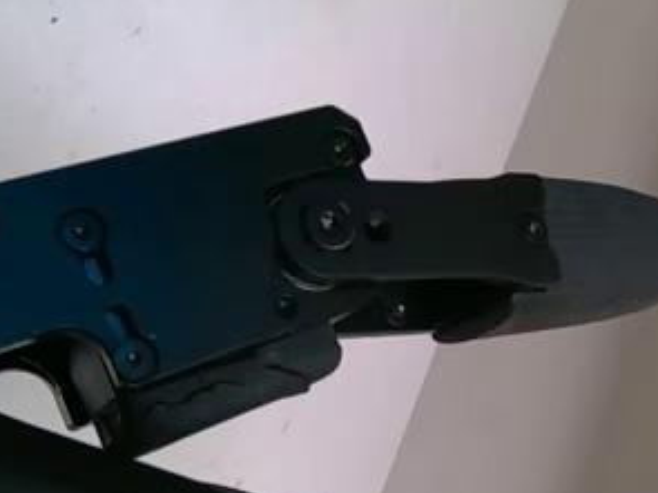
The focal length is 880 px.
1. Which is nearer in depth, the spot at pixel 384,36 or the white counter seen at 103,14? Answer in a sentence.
Between the spot at pixel 384,36 and the white counter seen at 103,14, the one closer to the camera is the white counter seen at 103,14.
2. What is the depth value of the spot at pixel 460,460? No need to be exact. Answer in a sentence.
The camera sees the spot at pixel 460,460 at a depth of 70 centimeters.
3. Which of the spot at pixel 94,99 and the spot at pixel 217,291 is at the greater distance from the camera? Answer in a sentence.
Looking at the spot at pixel 94,99 and the spot at pixel 217,291, the one further back is the spot at pixel 94,99.
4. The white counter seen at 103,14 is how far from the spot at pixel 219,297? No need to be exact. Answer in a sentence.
The spot at pixel 219,297 and the white counter seen at 103,14 sit about 28 centimeters from each other.
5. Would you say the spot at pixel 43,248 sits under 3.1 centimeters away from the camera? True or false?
false
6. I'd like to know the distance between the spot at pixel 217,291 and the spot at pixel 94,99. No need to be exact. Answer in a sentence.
The actual distance between the spot at pixel 217,291 and the spot at pixel 94,99 is close to 28 centimeters.
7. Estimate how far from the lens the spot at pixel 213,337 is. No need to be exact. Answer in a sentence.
From the viewpoint of this photo, the spot at pixel 213,337 is 8 centimeters away.
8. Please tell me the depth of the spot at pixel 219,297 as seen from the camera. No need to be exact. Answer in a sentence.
The camera's distance to the spot at pixel 219,297 comes out to 8 centimeters.
